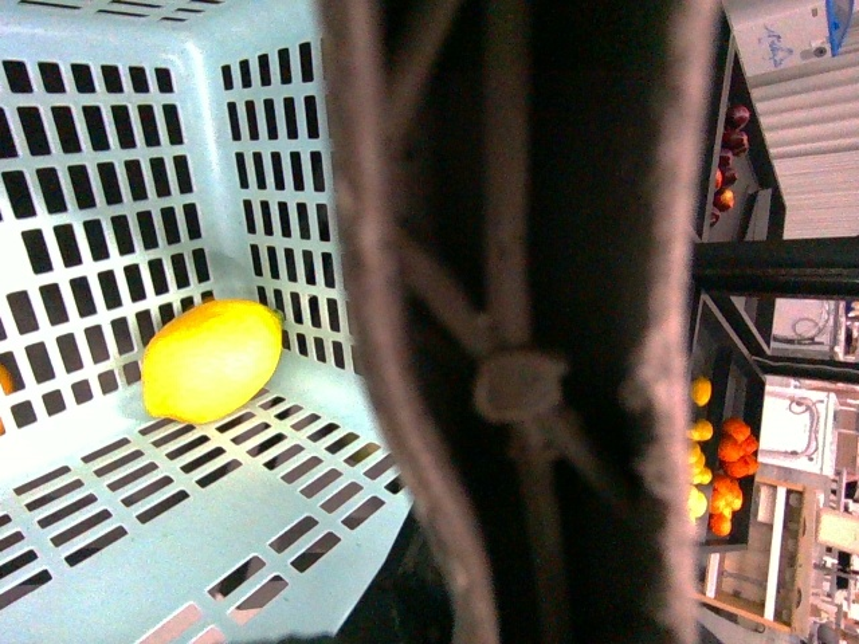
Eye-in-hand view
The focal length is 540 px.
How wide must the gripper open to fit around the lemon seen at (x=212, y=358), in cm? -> About 7.4 centimeters.
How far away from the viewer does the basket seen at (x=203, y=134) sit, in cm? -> About 29.4 centimeters.
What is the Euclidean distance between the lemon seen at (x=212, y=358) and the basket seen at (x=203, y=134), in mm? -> About 124 millimeters.
